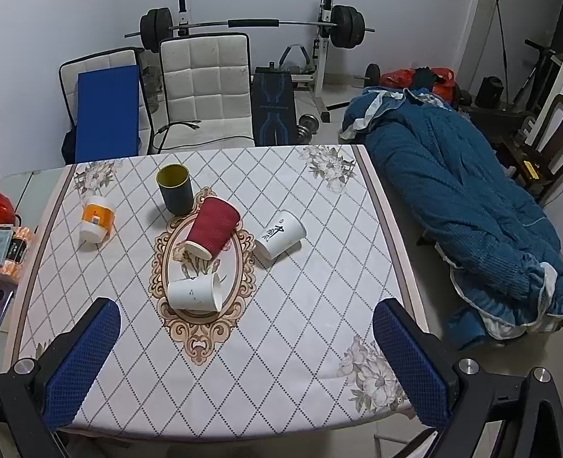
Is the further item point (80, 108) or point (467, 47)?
point (467, 47)

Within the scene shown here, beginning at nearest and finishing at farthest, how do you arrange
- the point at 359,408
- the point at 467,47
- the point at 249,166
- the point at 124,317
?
the point at 359,408 → the point at 124,317 → the point at 249,166 → the point at 467,47

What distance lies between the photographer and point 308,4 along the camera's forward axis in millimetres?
1855

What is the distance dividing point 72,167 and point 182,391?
0.71 meters

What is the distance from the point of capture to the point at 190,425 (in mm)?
427

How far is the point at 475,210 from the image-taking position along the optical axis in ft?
3.85

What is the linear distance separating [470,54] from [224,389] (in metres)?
3.31

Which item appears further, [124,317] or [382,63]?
[382,63]

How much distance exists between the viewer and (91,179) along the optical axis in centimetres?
72.2

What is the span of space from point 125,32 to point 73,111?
3.625 ft

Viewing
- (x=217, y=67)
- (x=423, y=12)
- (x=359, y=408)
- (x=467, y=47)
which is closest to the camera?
(x=359, y=408)

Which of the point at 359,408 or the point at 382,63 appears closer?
the point at 359,408

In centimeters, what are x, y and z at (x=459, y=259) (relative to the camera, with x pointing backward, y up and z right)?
(-112.7, -13.7, 75.5)

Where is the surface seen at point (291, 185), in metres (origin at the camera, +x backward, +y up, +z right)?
(-0.757, 0.109, 0.027)

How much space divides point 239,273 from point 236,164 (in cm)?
31.7

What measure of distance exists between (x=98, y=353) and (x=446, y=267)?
67.93 inches

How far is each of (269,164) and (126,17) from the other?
6.428 ft

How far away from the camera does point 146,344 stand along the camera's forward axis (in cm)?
50.1

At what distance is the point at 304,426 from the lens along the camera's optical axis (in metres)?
0.45

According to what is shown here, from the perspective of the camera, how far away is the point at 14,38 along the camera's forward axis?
617 millimetres

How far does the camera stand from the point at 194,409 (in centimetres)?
44.5

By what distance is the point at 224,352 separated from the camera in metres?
0.51

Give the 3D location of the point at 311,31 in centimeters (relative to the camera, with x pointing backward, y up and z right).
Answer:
(-203.5, 153.1, 27.6)
